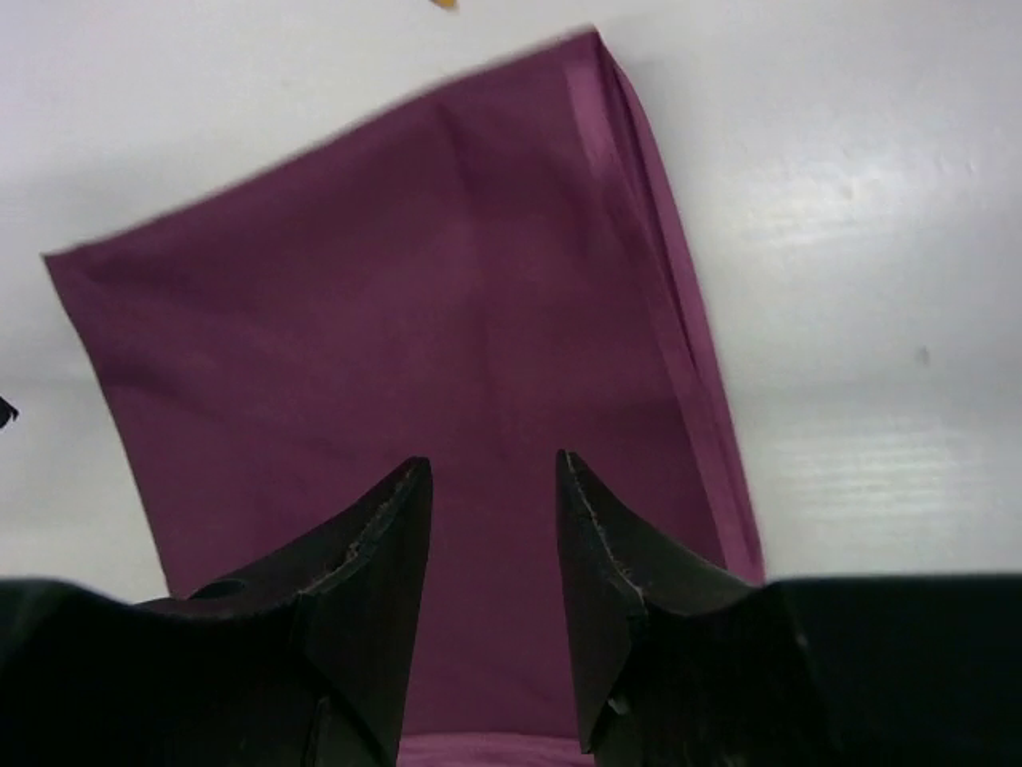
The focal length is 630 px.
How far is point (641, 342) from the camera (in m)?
0.211
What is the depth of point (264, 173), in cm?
23.7
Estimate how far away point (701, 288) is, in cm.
20.3
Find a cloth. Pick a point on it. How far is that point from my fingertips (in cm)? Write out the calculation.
Where the fingertips would meet: at (492, 469), depth ≈ 14.9 cm
Cloth: at (459, 286), depth ≈ 22.4 cm
Ahead = object depth - fingertip depth = 22.4 - 14.9 = 7.5 cm
Right of the fingertips ≈ -1.4 cm
Down from the fingertips ≈ -5.5 cm
Straight-line distance = √(ahead² + right² + down²) = √(7.5² + (-1.4)² + (-5.5)²) = 9.4 cm
